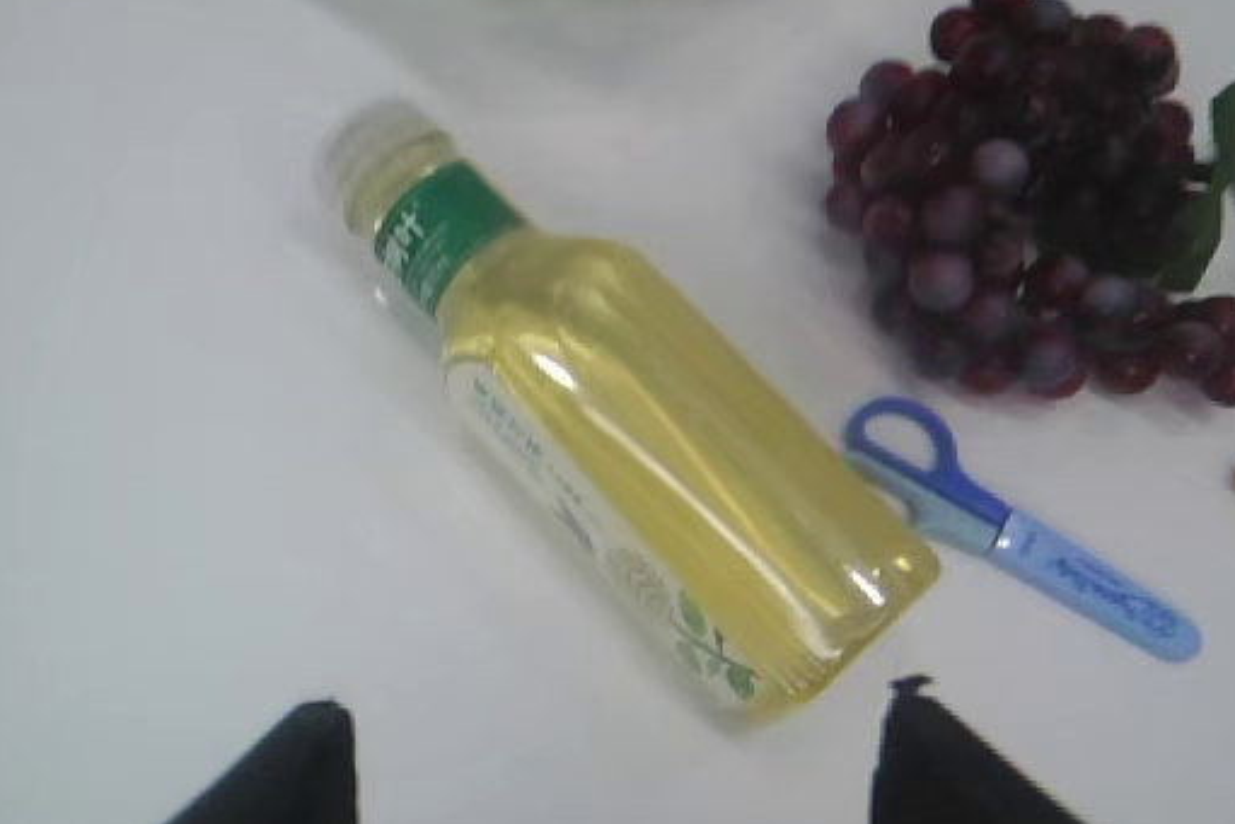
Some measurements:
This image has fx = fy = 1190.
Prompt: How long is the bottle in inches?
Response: 8 inches

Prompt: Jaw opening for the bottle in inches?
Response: 3 inches

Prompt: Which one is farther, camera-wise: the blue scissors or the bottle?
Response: the blue scissors

